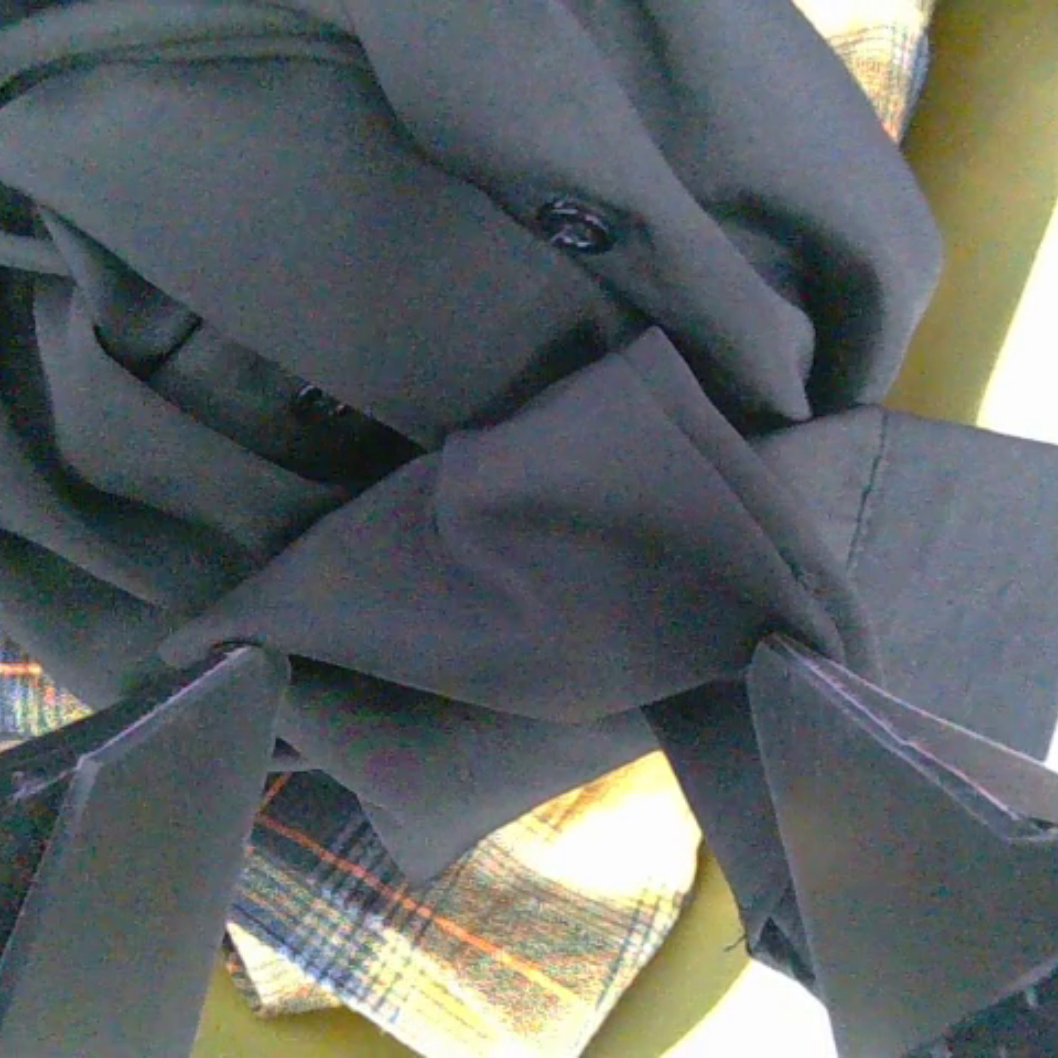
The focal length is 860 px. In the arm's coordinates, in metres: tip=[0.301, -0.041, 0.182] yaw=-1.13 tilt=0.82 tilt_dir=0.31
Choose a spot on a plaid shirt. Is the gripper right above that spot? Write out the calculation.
Plaid shirt: at (503, 957)
Spot straight below the gripper: (514, 649)
Error right in the picture ≈ 0.000 m
Error up in the picture ≈ -0.065 m
Picture right, in the arm's axes = (cos(yaw), sin(yaw)) = (cos(-1.13), sin(-1.13)) = (0.427, -0.904)
Picture up, in the arm's axes = (-sin(yaw), cos(yaw)) = (0.904, 0.427)
Move = error right × picture right + error up × picture up = 0.000 × (0.427, -0.904) + (-0.065) × (0.904, 0.427) = (-0.059, -0.028) m
Target = tip + move = (0.301, -0.041) + (-0.059, -0.028) = (0.242, -0.069) m
Distance to move = √((-0.059)² + (-0.028)²) = 0.065 m
Lined up (within 0.02 m)? 0.065 ≥ 0.02, so no
